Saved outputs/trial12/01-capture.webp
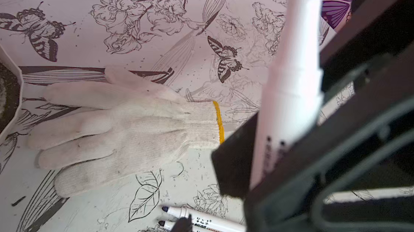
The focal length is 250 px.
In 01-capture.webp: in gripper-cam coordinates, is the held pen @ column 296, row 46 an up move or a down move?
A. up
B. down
A
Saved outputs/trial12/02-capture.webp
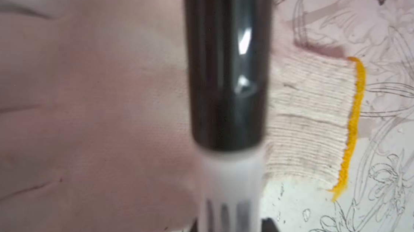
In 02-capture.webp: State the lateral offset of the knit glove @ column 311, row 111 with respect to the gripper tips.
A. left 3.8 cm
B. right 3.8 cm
B
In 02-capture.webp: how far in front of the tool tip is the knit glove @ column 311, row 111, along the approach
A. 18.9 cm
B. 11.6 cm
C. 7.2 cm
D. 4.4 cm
D
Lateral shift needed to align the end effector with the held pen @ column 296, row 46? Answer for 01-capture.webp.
Right 1.3 cm
